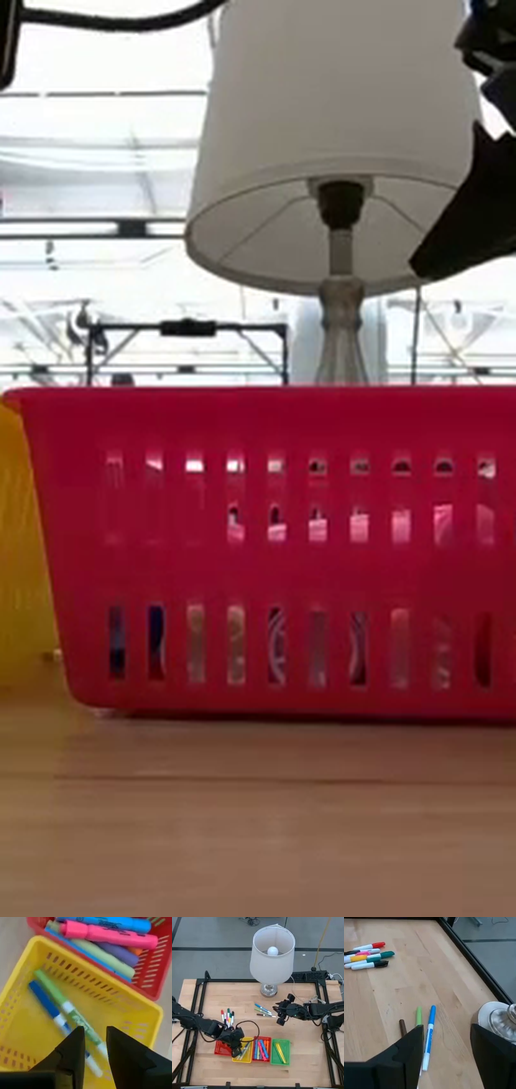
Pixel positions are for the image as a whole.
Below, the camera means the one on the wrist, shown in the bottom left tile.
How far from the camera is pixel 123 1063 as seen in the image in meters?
0.078

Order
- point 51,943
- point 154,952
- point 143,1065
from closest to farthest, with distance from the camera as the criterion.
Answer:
point 143,1065, point 51,943, point 154,952

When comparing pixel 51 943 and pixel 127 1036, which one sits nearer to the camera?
pixel 127 1036

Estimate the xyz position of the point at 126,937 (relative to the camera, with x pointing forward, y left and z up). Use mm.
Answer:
(199, -45, 73)

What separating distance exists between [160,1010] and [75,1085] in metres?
0.147

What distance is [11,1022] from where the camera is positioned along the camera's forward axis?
0.184m

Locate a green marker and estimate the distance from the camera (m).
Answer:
[60, 1000], 0.179 m

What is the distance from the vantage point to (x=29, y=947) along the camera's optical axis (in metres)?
0.141

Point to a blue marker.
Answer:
(46, 1002)

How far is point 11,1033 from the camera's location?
0.183 m

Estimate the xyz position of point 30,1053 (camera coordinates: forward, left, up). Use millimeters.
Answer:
(187, 60, -54)

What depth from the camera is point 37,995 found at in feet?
0.611

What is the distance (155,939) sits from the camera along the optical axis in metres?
0.211

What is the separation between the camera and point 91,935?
0.611 feet

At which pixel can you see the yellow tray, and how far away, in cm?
(11, 994), 14.6 cm

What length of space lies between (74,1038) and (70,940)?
13.2cm

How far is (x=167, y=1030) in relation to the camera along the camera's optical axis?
0.274 m

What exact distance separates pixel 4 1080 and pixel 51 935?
0.156 m

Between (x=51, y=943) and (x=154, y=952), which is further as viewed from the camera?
(x=154, y=952)

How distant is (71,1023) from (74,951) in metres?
0.077
